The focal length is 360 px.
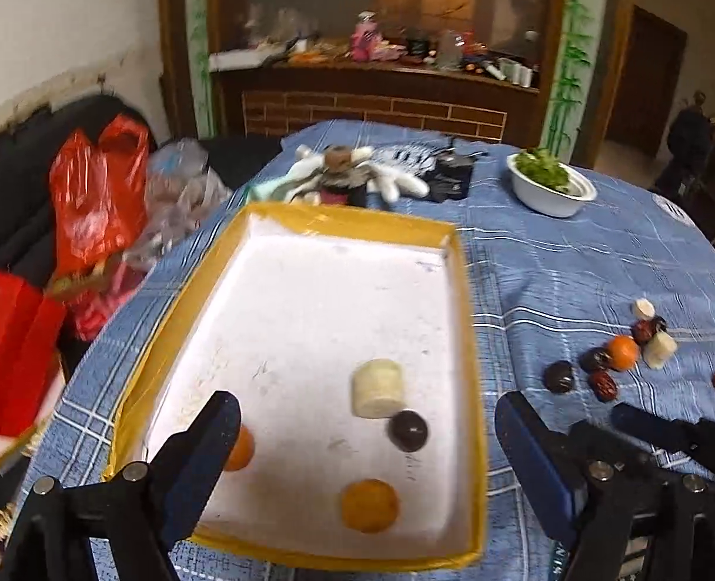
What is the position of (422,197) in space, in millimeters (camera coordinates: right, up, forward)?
(87, 125, 470)

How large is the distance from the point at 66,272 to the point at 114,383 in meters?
0.632

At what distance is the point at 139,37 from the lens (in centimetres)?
113.2

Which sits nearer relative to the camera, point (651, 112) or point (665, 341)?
point (665, 341)

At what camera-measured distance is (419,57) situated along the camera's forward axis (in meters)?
1.128

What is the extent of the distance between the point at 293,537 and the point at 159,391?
0.145 meters

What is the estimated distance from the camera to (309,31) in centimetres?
115.1

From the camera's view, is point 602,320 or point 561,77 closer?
point 602,320

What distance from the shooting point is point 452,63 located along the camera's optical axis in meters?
1.045

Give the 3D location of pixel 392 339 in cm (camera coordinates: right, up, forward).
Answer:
(2.9, -4.1, 30.2)

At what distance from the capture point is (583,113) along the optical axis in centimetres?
111.0

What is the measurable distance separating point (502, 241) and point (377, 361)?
10.29 inches

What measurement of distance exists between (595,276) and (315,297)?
0.328 metres

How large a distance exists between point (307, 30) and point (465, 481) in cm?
150.4

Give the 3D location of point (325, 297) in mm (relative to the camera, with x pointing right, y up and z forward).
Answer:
(-30, -6, 335)

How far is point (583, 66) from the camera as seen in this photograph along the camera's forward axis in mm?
983

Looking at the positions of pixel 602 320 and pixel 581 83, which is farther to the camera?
pixel 581 83

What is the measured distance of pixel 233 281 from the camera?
0.344 m

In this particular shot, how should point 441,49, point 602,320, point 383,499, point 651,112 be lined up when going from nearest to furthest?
point 383,499 < point 602,320 < point 441,49 < point 651,112

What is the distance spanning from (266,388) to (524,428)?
0.696 feet

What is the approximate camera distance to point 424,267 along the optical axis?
0.373 m

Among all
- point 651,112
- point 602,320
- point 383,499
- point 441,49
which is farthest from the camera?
point 651,112

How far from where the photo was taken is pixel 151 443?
0.704 ft
